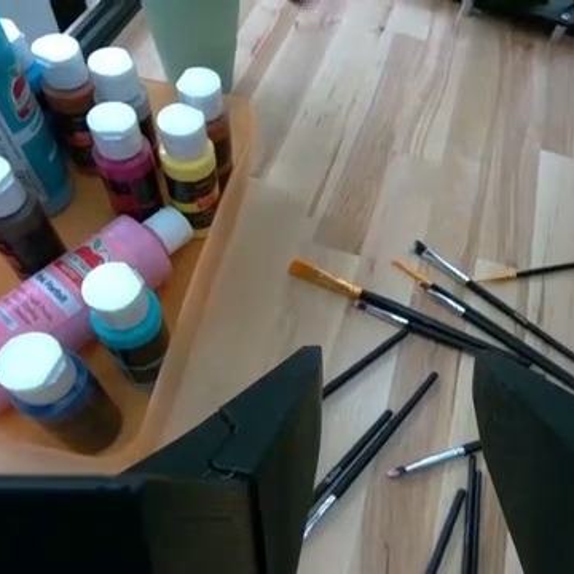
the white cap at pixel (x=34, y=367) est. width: 1.3 inches.
